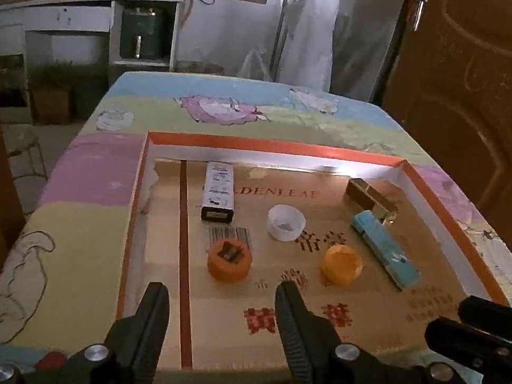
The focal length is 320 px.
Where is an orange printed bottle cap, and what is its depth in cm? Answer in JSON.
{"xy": [340, 262], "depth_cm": 22.8}
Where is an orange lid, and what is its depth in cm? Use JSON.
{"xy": [229, 258], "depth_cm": 21.7}
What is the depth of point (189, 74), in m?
0.582
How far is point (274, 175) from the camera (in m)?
0.331
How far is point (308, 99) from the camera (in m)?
0.561
